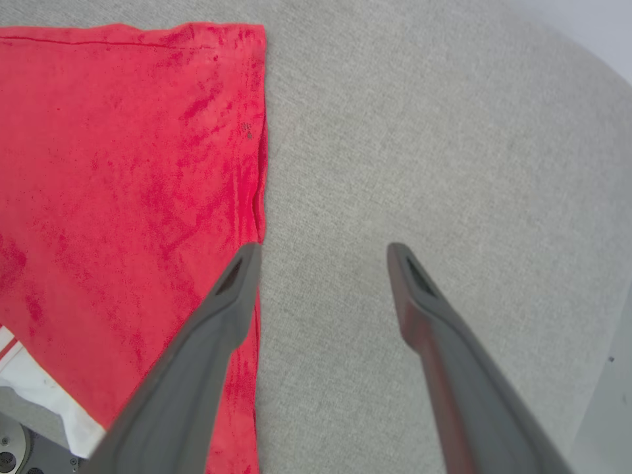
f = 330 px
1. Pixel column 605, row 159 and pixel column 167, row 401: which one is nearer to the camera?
Pixel column 167, row 401.
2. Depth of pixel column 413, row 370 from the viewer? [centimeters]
~23.7 cm.
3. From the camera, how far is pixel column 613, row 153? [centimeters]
~28.8 cm.
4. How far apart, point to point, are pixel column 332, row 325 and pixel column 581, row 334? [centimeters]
~21.3 cm.
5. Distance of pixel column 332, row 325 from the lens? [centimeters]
~23.1 cm.
